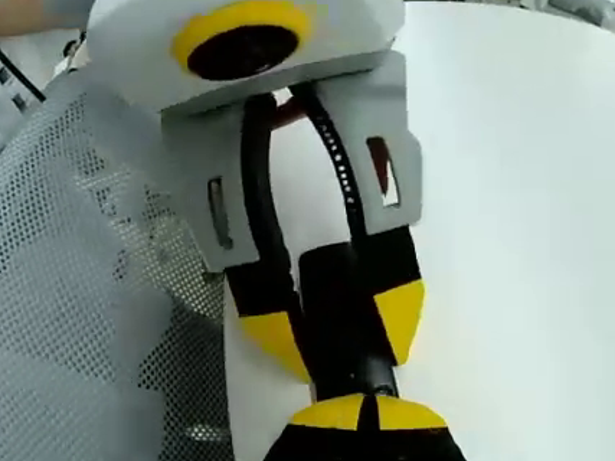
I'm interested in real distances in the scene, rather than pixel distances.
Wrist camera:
**how far apart the spot at pixel (477, 98) and the spot at pixel (598, 156)
No need to be exact.**
14 centimeters

**distance camera the spot at pixel (477, 98)
No need to be exact.**
26 centimeters

**hey which is further back, the spot at pixel (271, 162) or the spot at pixel (200, 139)**
the spot at pixel (271, 162)

**Is the spot at pixel (599, 262) less than 30 centimeters from the camera? Reply YES or NO.**
YES

